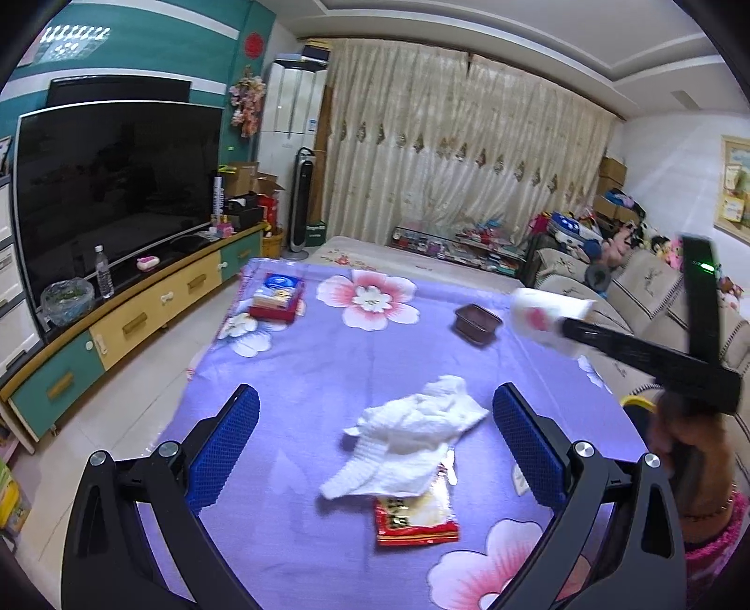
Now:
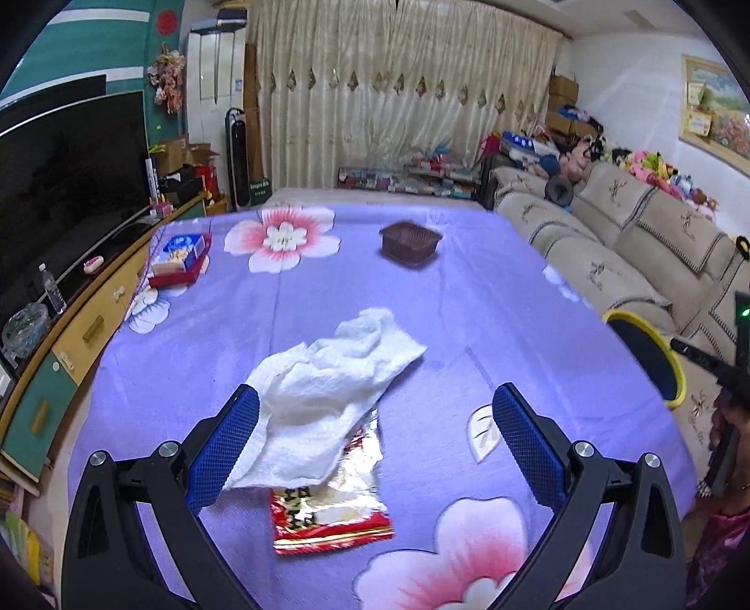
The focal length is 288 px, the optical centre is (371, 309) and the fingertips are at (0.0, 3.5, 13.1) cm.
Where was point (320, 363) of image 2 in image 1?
[425, 411]
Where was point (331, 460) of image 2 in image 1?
[426, 480]
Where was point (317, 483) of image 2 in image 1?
[415, 496]
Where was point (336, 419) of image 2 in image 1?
[433, 452]
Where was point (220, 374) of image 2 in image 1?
[328, 407]
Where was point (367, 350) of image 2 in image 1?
[446, 407]
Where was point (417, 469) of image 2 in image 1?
[477, 495]
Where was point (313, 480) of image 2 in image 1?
[411, 494]
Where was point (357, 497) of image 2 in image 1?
[438, 509]
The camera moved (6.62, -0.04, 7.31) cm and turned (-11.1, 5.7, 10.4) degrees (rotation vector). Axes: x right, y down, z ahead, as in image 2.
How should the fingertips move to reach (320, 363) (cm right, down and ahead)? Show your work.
Same point in image 1: (425, 411)
Lens distortion: too large to triangulate
Depth by eye ≈ 16.4 cm
Right of the camera ≈ -3.0 cm
Down from the camera ≈ 3.2 cm
Offset = (right, down, depth) − fingertips = (-3.0, 3.2, 16.4) − (0.0, 3.5, 13.1) = (-3.0, -0.3, 3.3) cm
Between the fingers? no
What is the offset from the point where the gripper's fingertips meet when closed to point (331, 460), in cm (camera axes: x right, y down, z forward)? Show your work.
Same point in image 1: (426, 480)
Lens distortion: too large to triangulate
Depth by eye ≈ 14.7 cm
Right of the camera ≈ -2.3 cm
Down from the camera ≈ 8.6 cm
Offset = (right, down, depth) − fingertips = (-2.3, 8.6, 14.7) − (0.0, 3.5, 13.1) = (-2.3, 5.1, 1.6) cm
Between the fingers? no
